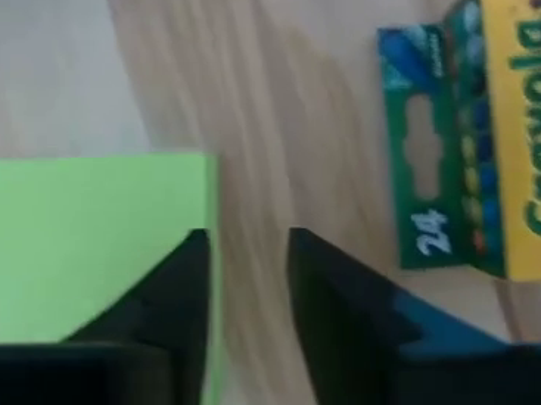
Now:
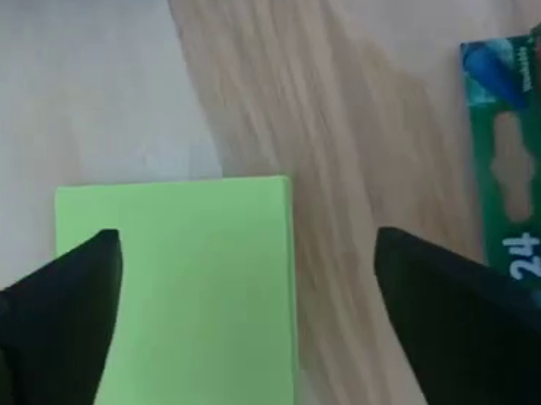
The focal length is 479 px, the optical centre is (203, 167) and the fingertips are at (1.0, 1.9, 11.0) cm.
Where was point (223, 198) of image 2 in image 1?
[148, 174]
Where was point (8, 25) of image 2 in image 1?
out of view
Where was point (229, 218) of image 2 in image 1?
[153, 194]
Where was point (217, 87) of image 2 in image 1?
[147, 68]
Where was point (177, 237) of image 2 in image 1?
[102, 213]
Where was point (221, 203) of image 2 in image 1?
[146, 179]
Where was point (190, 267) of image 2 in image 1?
[114, 242]
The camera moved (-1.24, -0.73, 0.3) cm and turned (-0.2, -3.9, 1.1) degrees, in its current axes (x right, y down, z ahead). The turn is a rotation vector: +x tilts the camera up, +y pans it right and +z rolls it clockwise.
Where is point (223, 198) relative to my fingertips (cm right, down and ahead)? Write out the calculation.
Match in image 1: (148, 174)
Lens distortion: small
With the camera's turn undone = (148, 174) rotated by (0.2, 3.9, -1.1) degrees = (181, 173)
Shift in x = 181 - 223 = -42 px
Pixels from centre = 181 - 203 = -22 px
Depth = (focal length * move right - pixels from centre * move ahead) / shift = (479 * (-1.24) - (-22) * 0.3) / (-42) = (-593.96 - (-6.6)) / (-42) = -587.36 / (-42) = 14.0 cm
Right of the camera = (x - centre x) * depth / focal length = (223 - 203) * 14.0 / 479 = 0.6 cm
Down from the camera = (y - centre y) * depth / focal length = (198 - 167) * 14.0 / 479 = 0.9 cm
Offset = (right, down, depth) - fingertips = (0.6, 0.9, 14.0) - (1.0, 1.9, 11.0) = (-0.4, -1.0, 3.0) cm
Between the fingers? no
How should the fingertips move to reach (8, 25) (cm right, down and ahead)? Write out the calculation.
Match in image 1: out of view, so can't triangulate
Depth ≈ 17.0 cm
Right of the camera = (x - centre x) * depth / focal length = (8 - 203) * 17.0 / 479 = -6.9 cm
Down from the camera = (y - centre y) * depth / focal length = (25 - 167) * 17.0 / 479 = -5.0 cm
Offset = (right, down, depth) - fingertips = (-6.9, -5.0, 17.0) - (1.0, 1.9, 11.0) = (-7.9, -6.9, 6.0) cm
Between the fingers? no
